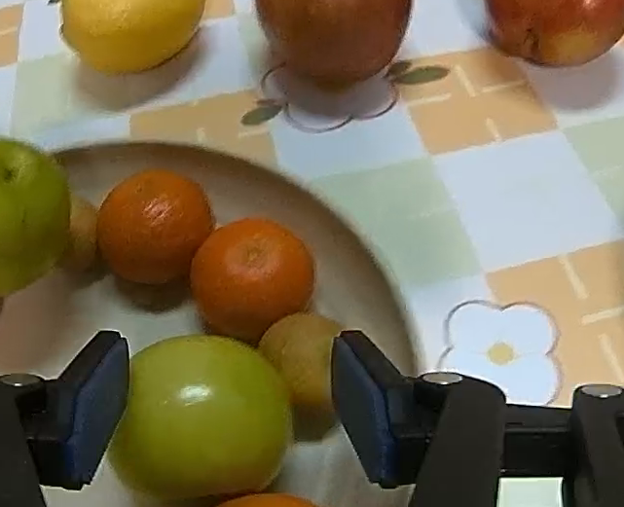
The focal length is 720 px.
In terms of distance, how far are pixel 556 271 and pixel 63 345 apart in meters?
0.165

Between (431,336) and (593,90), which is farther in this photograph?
(593,90)

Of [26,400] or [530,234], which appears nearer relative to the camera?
[26,400]

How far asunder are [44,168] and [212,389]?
0.274 feet

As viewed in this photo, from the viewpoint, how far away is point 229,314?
211 millimetres

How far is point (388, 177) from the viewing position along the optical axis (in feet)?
0.874

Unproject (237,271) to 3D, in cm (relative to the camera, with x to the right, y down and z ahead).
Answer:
(-2.2, 0.5, 21.0)

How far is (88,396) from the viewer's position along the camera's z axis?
0.367ft

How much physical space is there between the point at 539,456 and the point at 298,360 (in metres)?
0.107

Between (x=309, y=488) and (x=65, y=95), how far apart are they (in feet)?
0.682

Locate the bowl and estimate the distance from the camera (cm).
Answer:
(374, 286), 21.1 cm

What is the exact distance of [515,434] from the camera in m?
0.095

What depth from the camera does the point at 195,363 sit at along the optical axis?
173mm

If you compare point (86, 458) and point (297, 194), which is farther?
point (297, 194)

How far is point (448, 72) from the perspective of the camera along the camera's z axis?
29.7 centimetres

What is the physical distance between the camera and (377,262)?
8.28 inches

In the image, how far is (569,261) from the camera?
9.35 inches

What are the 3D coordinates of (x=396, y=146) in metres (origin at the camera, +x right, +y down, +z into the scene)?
(0.033, -0.040, 0.275)
